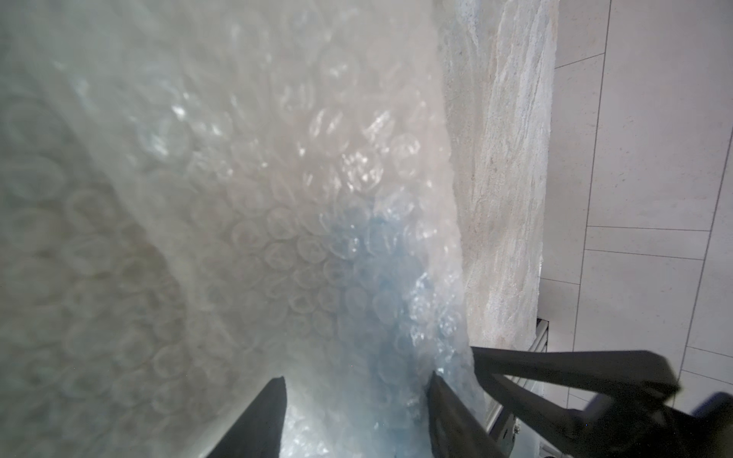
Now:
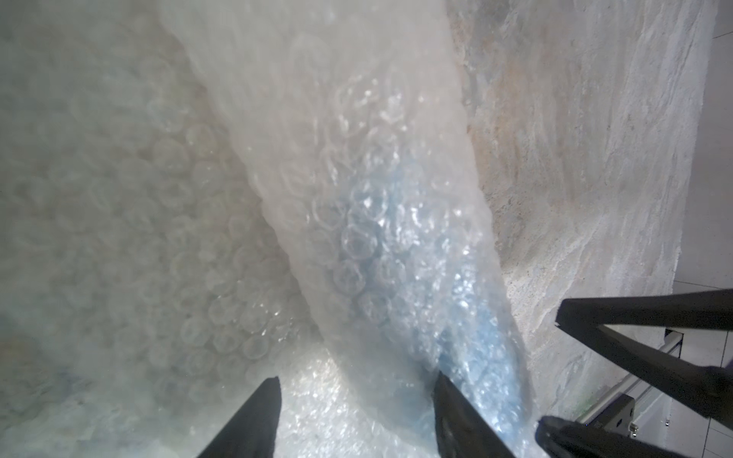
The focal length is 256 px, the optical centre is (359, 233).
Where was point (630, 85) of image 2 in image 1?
[490, 129]
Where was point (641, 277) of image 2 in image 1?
[514, 296]
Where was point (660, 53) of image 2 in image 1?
[513, 93]
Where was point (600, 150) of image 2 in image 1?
[467, 202]
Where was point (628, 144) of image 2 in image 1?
[493, 185]
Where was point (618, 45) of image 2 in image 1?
[474, 92]
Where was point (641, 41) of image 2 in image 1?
[496, 84]
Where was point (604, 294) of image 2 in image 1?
[484, 331]
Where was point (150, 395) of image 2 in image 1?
out of view
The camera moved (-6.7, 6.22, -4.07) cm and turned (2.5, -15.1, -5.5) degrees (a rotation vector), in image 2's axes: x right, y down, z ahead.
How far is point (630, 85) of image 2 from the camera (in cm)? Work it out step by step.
Match in image 1: (490, 129)
Lens distortion: small, but non-square pixels can throw off triangulation
Depth by eye ≈ 22.7 cm
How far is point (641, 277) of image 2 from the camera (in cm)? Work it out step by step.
Match in image 1: (514, 296)
Lens distortion: small
Without the rotation = (514, 296) rotated by (-2.5, 15.1, 5.5) degrees = (620, 347)
Parallax in y = 347 - 277 = 70 px
Pixels from centre = 347 - 233 = 114 px
Depth = (focal length * move down - pixels from centre * move ahead) / parallax = (256 * 6.22 - 114 * (-4.07)) / 70 = (1592.32 - (-463.98)) / 70 = 2056.3 / 70 = 29.4 cm
